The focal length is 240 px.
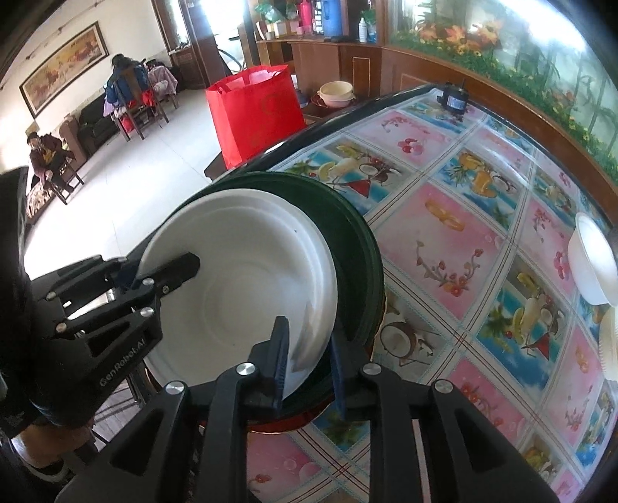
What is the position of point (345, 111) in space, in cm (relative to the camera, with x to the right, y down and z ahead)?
(6.8, -26.2, 35.3)

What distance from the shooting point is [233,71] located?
2681mm

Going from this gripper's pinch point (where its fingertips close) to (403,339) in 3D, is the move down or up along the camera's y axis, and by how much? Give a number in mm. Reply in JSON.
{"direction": "down", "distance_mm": 27}

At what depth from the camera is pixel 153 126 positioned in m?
2.259

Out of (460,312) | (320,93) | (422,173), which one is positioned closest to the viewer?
(460,312)

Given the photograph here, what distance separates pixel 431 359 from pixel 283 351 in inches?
5.58

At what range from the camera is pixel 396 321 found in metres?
0.185

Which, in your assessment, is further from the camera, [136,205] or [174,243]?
[136,205]

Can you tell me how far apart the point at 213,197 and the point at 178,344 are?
102mm

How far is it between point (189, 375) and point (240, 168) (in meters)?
0.255

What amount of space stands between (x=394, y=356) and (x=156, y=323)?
0.168 metres

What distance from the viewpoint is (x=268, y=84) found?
1.468 ft

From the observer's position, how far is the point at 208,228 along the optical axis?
5.87 inches

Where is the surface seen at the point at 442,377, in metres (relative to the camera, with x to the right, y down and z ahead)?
(0.111, 0.094, 0.156)

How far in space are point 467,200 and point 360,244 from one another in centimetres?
20.4

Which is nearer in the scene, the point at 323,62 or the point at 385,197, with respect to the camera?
the point at 385,197

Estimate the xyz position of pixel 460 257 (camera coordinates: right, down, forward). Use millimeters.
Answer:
(157, -5, 206)

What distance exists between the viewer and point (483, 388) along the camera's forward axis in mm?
142

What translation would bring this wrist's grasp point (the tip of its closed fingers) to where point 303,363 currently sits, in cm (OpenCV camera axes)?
(-0.3, 0.9, -3.0)

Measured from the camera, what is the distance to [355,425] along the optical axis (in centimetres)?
14.7

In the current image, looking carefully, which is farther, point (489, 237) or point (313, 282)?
point (489, 237)

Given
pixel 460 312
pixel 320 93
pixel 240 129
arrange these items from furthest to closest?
pixel 320 93 > pixel 240 129 > pixel 460 312

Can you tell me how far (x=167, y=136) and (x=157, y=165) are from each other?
1.930 ft

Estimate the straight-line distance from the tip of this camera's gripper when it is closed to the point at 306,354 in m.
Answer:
0.030

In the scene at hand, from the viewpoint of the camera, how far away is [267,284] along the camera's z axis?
15.8 centimetres

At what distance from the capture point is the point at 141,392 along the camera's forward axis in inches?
5.85

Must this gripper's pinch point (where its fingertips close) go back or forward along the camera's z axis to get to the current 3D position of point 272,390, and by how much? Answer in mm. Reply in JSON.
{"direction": "back", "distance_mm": 58}
